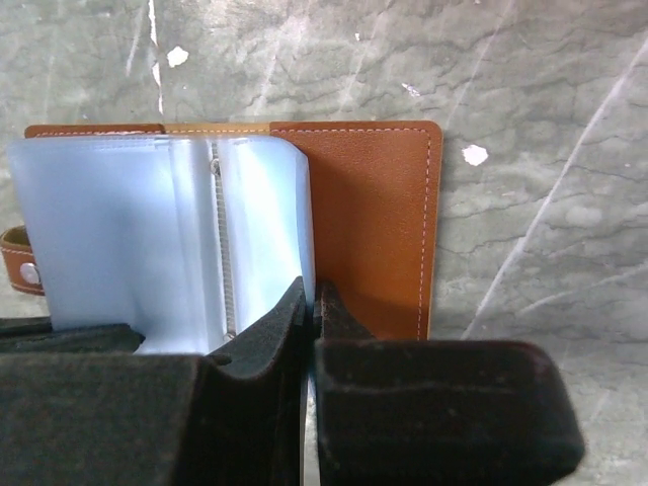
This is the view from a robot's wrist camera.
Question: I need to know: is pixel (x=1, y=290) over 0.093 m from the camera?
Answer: yes

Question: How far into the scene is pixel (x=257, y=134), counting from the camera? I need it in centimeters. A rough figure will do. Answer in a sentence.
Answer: Pixel (x=257, y=134) is at a depth of 14 cm.

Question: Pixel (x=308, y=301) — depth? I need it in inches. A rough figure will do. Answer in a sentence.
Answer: Looking through the camera, pixel (x=308, y=301) is about 5 in away.

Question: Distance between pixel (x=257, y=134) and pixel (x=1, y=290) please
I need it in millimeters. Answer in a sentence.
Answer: Measured point to point, pixel (x=257, y=134) and pixel (x=1, y=290) are 166 mm apart.

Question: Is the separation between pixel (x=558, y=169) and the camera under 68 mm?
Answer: no

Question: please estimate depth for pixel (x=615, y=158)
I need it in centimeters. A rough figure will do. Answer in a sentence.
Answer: Looking through the camera, pixel (x=615, y=158) is about 12 cm away.

